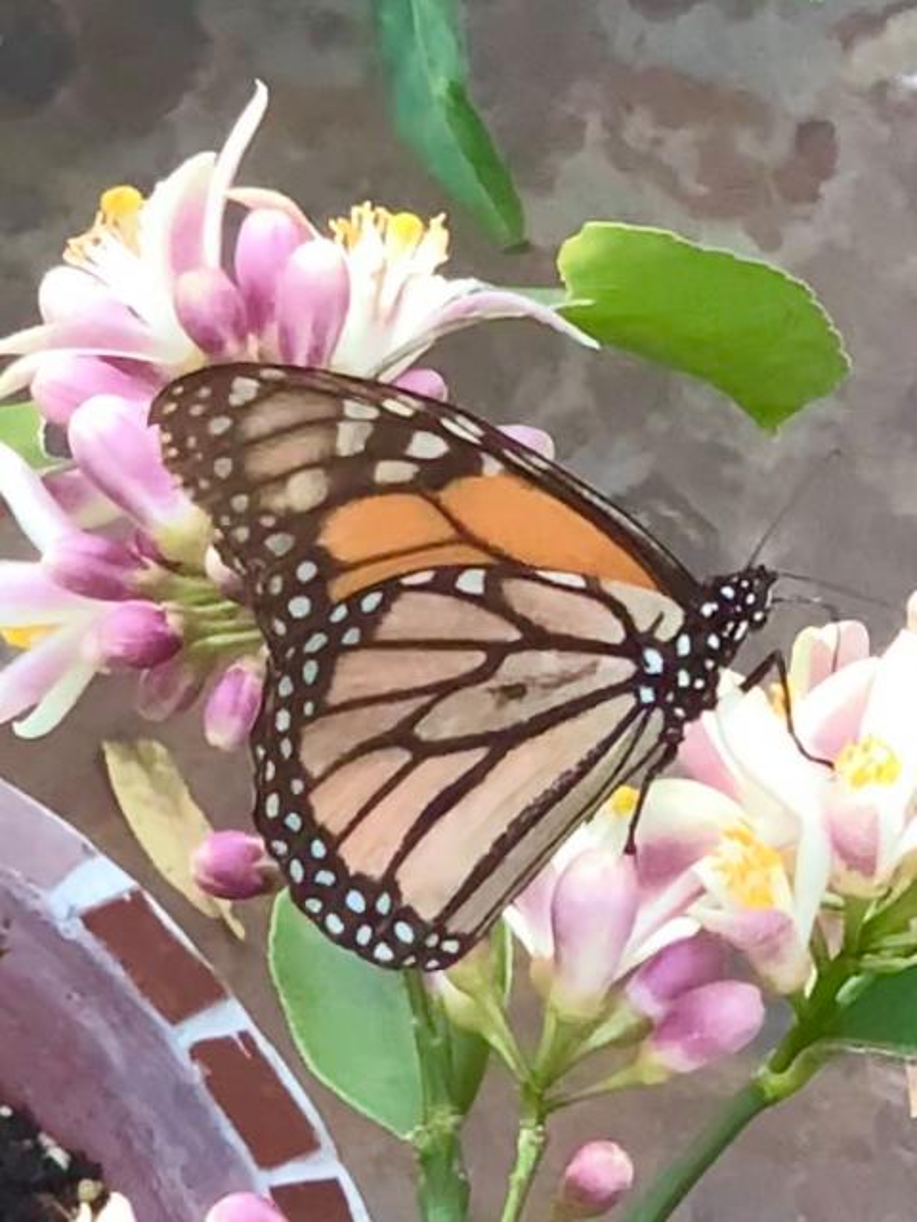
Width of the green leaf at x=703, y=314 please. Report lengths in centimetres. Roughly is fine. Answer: The green leaf at x=703, y=314: about 1 centimetre.
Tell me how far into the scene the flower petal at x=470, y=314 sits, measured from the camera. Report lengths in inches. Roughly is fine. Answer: It's roughly 11 inches from the lens.
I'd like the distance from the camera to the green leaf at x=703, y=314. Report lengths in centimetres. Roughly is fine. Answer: The depth is 28 centimetres.
